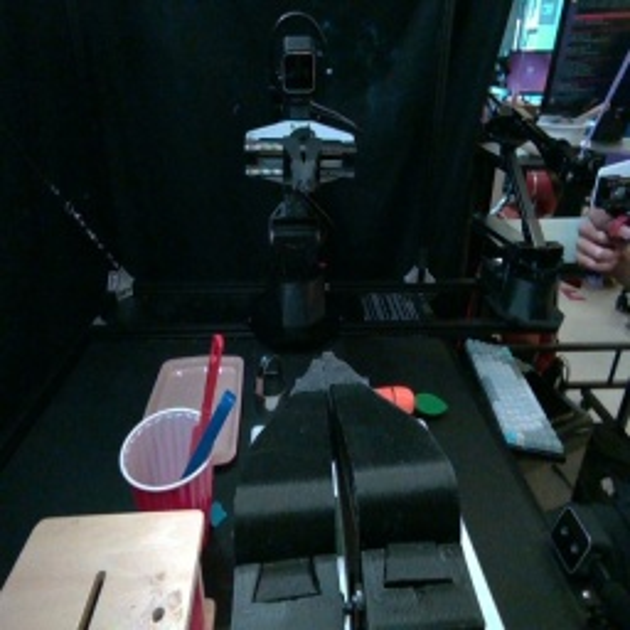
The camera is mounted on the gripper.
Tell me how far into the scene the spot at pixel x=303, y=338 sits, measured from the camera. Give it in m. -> 0.726 m
